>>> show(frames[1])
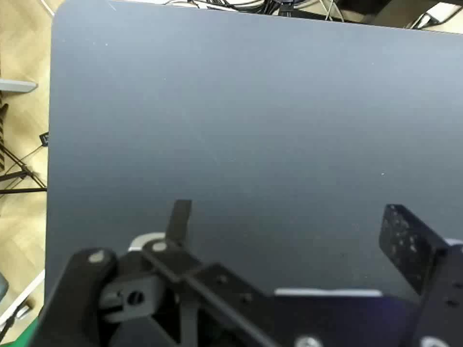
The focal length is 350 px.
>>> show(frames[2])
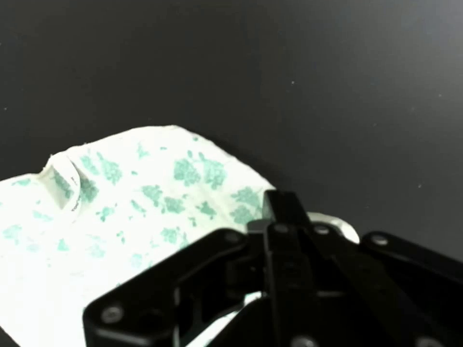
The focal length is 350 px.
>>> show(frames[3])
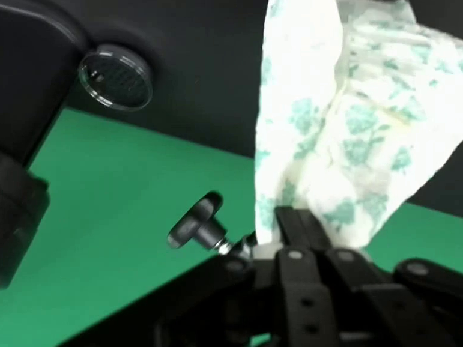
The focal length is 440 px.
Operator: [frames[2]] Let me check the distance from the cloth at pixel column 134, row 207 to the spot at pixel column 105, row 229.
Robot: 21 mm.
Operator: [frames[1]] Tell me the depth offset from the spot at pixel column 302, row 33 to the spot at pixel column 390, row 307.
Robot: -442 mm.
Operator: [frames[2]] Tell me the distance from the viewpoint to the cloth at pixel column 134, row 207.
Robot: 193 mm.
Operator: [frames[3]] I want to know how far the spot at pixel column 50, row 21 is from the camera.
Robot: 503 mm.
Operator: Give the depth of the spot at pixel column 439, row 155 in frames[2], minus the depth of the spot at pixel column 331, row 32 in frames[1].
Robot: -312 mm.
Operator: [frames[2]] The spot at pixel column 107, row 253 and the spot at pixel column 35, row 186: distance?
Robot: 53 mm.
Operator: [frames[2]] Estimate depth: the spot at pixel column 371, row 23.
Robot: 179 mm.
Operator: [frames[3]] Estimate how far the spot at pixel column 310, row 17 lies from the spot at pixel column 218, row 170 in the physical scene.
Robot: 545 mm.
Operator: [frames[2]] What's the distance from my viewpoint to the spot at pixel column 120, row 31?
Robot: 168 mm.
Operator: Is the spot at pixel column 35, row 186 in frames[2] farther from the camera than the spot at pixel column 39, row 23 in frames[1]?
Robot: No.
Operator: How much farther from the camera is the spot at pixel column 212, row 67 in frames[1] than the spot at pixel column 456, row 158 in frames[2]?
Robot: 340 mm.
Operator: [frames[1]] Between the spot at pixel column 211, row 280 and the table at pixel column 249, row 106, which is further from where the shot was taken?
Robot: The table at pixel column 249, row 106.
